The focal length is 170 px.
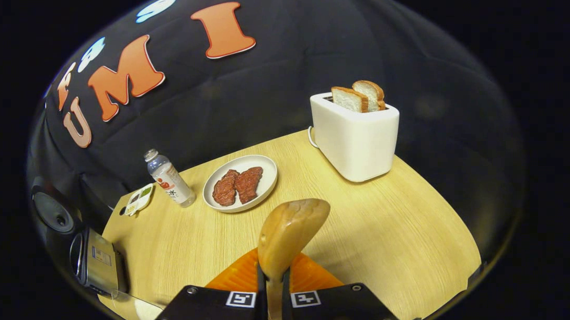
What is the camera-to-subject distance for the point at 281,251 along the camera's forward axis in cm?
8.2

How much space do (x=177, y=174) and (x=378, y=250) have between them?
46.2 centimetres

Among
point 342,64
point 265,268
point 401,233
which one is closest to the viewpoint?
point 265,268

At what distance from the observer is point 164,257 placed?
23.8 cm

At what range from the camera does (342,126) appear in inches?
10.38

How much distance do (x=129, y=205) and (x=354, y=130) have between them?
781mm

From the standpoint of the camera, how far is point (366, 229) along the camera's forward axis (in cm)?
22.8

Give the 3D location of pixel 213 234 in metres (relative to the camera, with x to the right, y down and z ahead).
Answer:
(-0.144, 0.171, 0.285)

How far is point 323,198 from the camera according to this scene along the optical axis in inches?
12.21

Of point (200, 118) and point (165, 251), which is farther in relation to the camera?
point (200, 118)

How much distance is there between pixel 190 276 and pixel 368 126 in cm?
42.9

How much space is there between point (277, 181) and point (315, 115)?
0.657ft

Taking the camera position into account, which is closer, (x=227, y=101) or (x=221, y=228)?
(x=221, y=228)

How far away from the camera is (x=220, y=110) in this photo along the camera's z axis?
0.505 m

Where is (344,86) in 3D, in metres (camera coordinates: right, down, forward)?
(0.221, -0.307, 0.535)

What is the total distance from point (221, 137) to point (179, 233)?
0.390 meters

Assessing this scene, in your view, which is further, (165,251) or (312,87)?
(312,87)

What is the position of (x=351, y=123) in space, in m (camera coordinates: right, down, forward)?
(0.105, -0.065, 0.243)

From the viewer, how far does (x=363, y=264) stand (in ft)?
0.580

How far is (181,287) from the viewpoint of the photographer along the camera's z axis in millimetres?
173

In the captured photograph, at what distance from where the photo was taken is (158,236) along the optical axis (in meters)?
0.294

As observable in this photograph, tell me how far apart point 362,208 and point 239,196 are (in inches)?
9.97

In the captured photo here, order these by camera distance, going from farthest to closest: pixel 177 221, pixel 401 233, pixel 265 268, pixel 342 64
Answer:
pixel 342 64 → pixel 177 221 → pixel 401 233 → pixel 265 268
